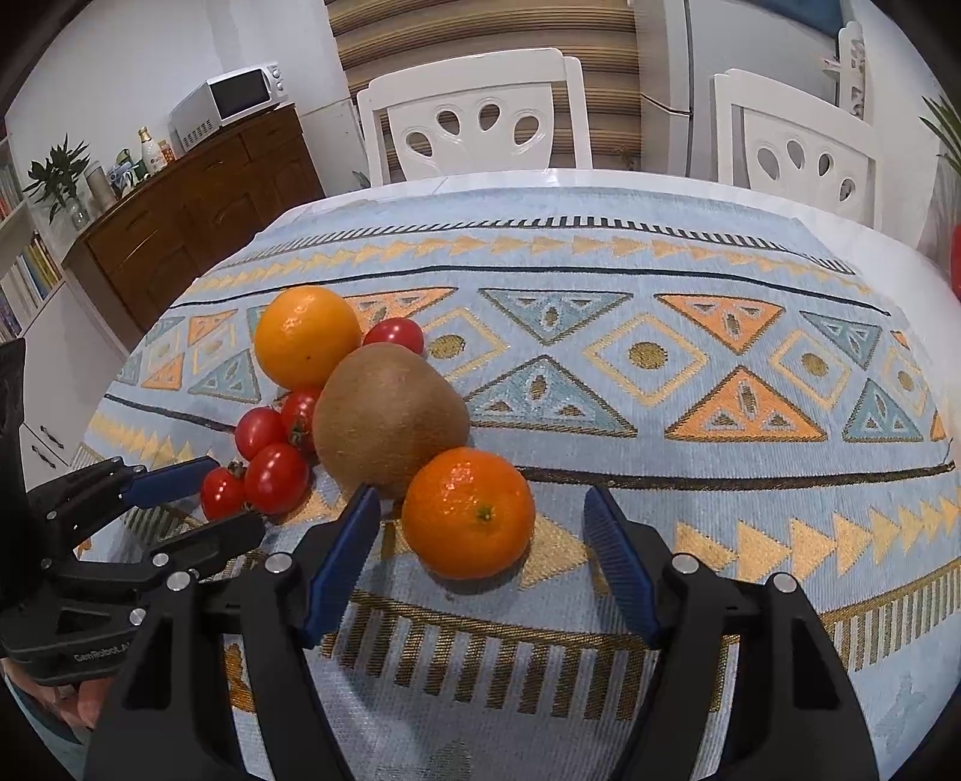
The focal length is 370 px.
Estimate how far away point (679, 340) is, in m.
0.165
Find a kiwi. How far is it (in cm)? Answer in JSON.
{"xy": [391, 415], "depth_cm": 11.7}
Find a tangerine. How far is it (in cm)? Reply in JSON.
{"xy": [469, 511], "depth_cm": 10.1}
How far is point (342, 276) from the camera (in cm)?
25.3
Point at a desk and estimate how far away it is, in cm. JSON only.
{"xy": [690, 373], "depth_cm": 15.3}
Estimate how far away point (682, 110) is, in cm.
63.0
